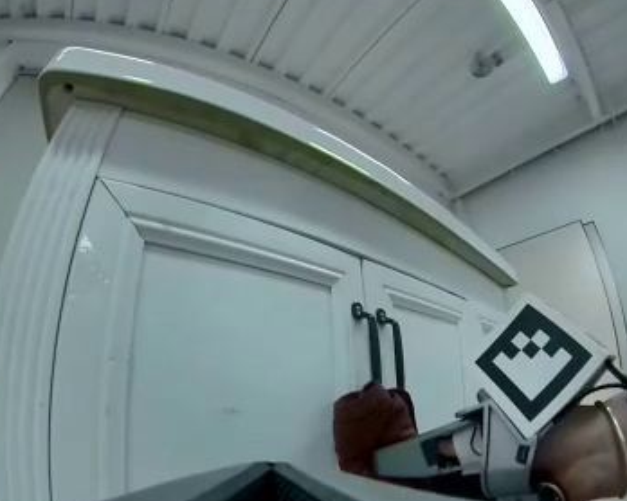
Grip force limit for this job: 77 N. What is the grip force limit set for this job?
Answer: The grip force limit is 77 N.
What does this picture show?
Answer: It shows a low, tilted view of a white cabinet with dark handles, with a reddish-brown padded item in front of it and a gripper device carrying a black-and-white square marker.
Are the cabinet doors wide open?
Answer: No, the cabinet doors are closed.
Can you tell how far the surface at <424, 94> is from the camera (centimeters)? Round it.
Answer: 246 cm
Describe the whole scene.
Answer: A white cabinet with panelled doors and an overhanging top fills most of the view, seen from below in a room with a pale ribbed ceiling and a bright strip light. A reddish-brown, soft-looking item is by the dark door handles. At the lower right, someone's arm is next to a grey device with a black-and-white patterned marker.
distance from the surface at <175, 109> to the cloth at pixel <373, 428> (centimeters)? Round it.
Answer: 35 cm
